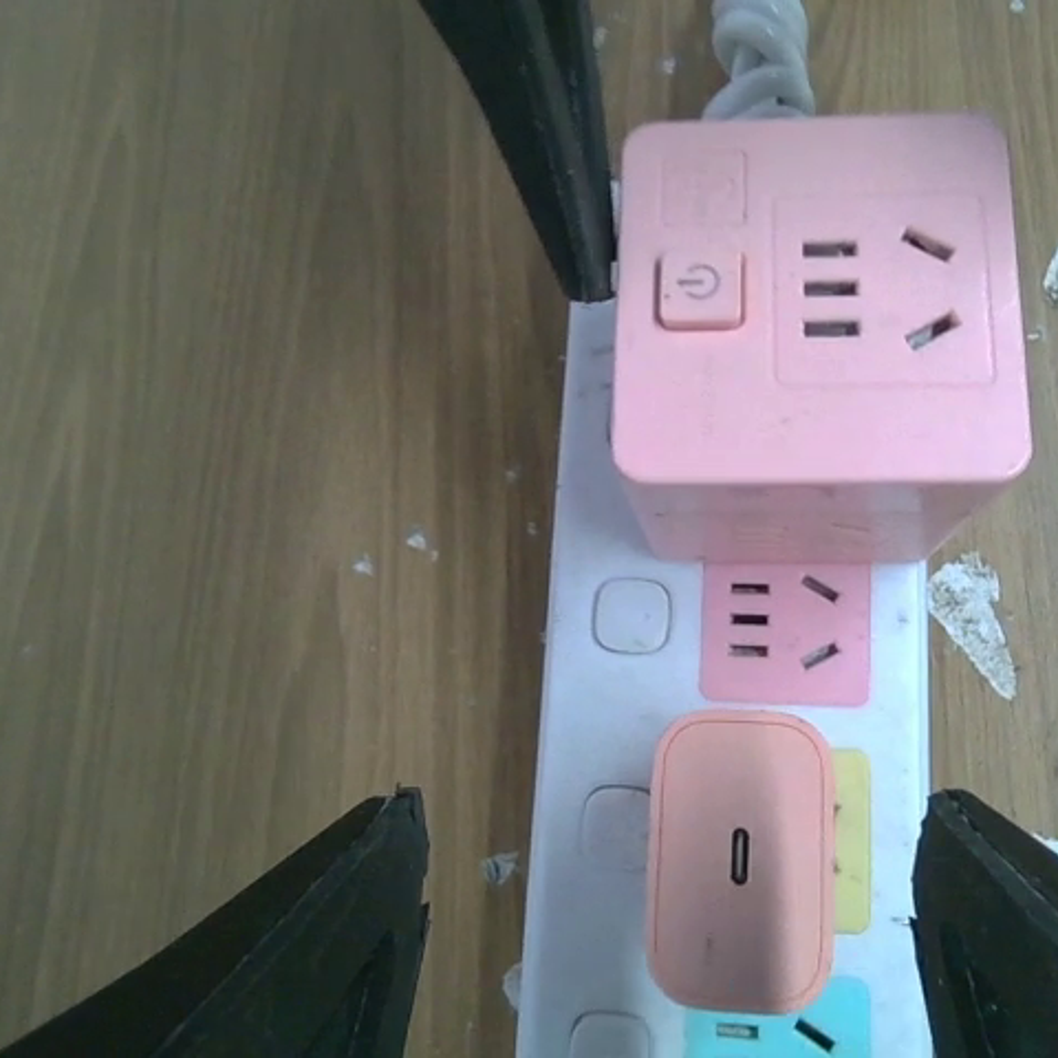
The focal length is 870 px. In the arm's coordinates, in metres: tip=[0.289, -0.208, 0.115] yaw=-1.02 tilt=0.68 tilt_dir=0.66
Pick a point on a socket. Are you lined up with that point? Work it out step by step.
Socket: at (783, 627)
Going straight down, the gripper lands at: (689, 820)
Error right in the image ≈ 0.016 m
Error up in the image ≈ 0.034 m
Image right, in the arm's axes = (cos(yaw), sin(yaw)) = (cos(-1.02), sin(-1.02)) = (0.523, -0.852)
Image up, in the arm's axes = (-sin(yaw), cos(yaw)) = (0.852, 0.523)
Move = error right * image right + error up * image up = 0.016 * (0.523, -0.852) + 0.034 * (0.852, 0.523) = (0.037, 0.004) m
New position = tip + move = (0.289, -0.208) + (0.037, 0.004) = (0.326, -0.204) m
Length of the move = sqrt(0.037^2 + 0.004^2) = 0.037 m
Lined up (within 0.02 m)? 0.037 >= 0.02, so no
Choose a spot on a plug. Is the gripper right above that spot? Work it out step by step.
Plug: at (823, 406)
Going straight down, the gripper lands at: (689, 820)
Error right in the image ≈ 0.021 m
Error up in the image ≈ 0.057 m
Image right, in the arm's axes = (cos(yaw), sin(yaw)) = (cos(-1.02), sin(-1.02)) = (0.523, -0.852)
Image up, in the arm's axes = (-sin(yaw), cos(yaw)) = (0.852, 0.523)
Move = error right * image right + error up * image up = 0.021 * (0.523, -0.852) + 0.057 * (0.852, 0.523) = (0.060, 0.012) m
New position = tip + move = (0.289, -0.208) + (0.060, 0.012) = (0.349, -0.196) m
Length of the move = sqrt(0.060^2 + 0.012^2) = 0.061 m
Lined up (within 0.02 m)? 0.061 >= 0.02, so no
